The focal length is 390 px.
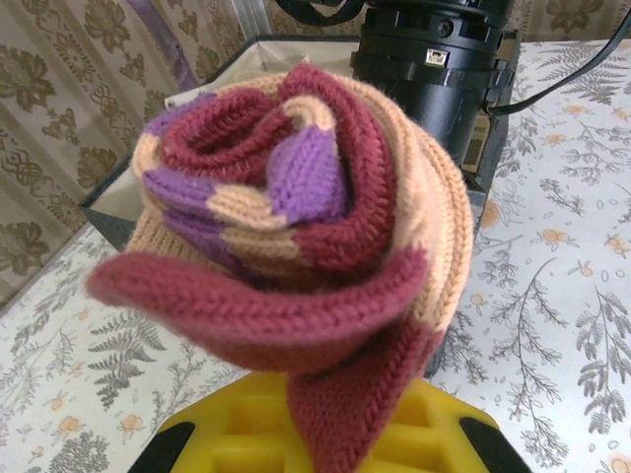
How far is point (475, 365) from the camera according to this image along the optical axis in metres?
0.277

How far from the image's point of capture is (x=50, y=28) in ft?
1.469

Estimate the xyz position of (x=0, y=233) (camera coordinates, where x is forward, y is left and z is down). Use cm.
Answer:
(43.7, 36.6, -0.5)

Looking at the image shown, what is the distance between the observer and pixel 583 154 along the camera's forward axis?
1.263ft

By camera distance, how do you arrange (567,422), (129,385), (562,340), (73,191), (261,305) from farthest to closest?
(73,191) → (129,385) → (562,340) → (567,422) → (261,305)

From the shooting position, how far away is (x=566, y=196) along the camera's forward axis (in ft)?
1.168

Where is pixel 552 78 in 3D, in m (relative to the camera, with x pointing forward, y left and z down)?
(0.477, -0.294, -0.200)

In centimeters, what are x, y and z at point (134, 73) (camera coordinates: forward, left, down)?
(55.5, 26.9, -23.9)

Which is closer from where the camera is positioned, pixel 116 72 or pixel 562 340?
pixel 562 340

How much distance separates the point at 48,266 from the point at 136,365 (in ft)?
0.735

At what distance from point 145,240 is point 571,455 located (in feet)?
0.924

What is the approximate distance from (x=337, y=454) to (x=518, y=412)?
250mm

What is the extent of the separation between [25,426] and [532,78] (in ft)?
2.159

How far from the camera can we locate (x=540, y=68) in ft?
1.630

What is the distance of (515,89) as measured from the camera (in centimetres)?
47.9

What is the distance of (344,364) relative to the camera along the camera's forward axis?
0.060m

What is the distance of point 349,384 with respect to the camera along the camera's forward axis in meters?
0.058

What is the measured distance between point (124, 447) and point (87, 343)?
0.120 m

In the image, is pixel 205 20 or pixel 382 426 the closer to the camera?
pixel 382 426

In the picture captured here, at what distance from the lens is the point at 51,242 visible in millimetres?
490

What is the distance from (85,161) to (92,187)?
0.121 feet

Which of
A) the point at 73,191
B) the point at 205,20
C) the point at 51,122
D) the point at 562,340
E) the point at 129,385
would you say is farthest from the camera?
the point at 205,20

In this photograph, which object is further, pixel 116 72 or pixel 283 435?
pixel 116 72
